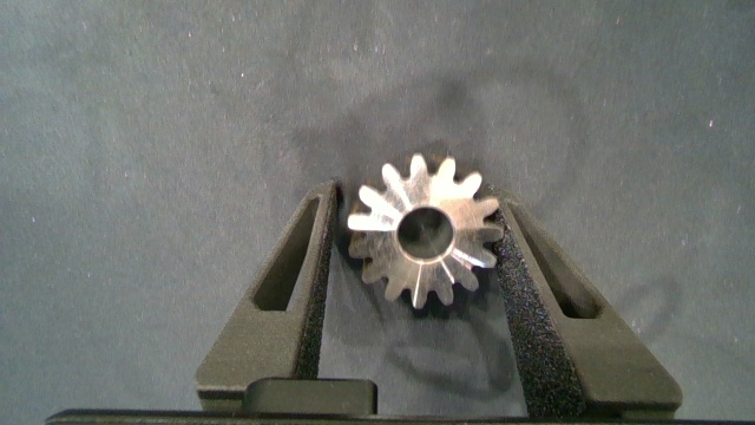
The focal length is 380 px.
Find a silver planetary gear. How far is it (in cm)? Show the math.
Pixel: (422, 230)
Endpoints: (415, 155), (431, 290)
Apparent size = sqrt((431 - 415)^2 + (290 - 155)^2) = 136 px
Real size ≈ 3.9 cm
Depth = focal length * real size / apparent size = 380 * 3.9 / 136 = 10.9 cm
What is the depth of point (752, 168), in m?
0.122
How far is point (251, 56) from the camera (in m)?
0.113
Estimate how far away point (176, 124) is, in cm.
11.7
